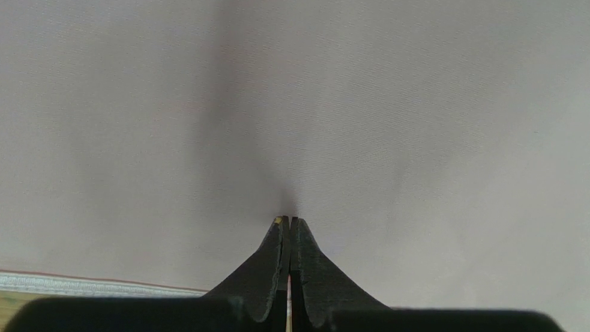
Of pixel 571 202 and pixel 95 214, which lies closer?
pixel 95 214

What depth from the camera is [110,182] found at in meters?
0.139

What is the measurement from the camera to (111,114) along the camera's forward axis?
0.415 ft

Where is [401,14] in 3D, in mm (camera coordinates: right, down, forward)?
(34, -48, 124)

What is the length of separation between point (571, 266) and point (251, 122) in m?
0.185

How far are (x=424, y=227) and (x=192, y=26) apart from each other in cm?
12.5

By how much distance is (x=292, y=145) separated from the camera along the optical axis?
0.142 meters

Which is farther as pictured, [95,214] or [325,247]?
[325,247]

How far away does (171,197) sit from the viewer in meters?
0.146

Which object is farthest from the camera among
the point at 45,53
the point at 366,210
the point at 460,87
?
the point at 366,210

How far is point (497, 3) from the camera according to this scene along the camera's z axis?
12.6 cm

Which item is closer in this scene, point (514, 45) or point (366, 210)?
point (514, 45)

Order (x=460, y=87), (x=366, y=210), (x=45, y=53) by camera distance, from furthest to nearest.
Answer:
(x=366, y=210) → (x=460, y=87) → (x=45, y=53)

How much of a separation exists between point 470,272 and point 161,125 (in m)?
0.160

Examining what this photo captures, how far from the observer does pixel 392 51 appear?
130 millimetres

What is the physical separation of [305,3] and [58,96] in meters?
0.082

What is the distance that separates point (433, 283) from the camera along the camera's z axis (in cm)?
19.2

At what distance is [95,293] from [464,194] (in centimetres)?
16.4

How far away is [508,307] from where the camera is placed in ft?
0.689

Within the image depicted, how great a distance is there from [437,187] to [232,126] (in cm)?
8.8

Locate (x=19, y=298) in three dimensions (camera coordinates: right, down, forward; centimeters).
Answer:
(-11.8, 5.7, 16.2)

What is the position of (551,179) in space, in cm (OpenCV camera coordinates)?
(11.1, 0.6, 16.7)

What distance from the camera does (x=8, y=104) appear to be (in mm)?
120
